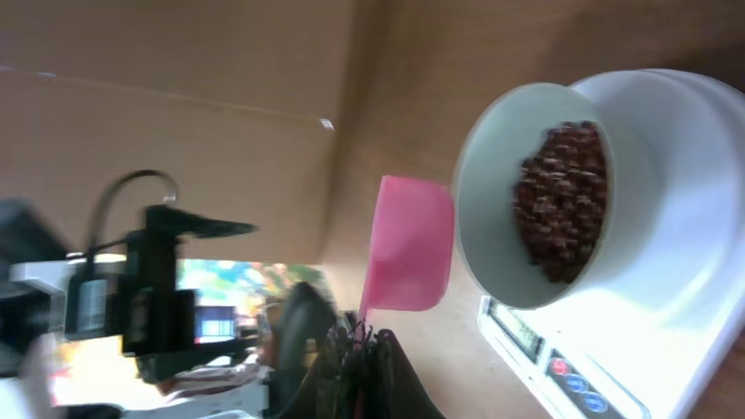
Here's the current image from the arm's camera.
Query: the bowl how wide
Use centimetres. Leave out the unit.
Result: 11.7
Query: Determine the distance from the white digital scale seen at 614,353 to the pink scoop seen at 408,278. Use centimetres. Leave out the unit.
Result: 18.2
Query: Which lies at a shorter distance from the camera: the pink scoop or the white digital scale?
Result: pink scoop
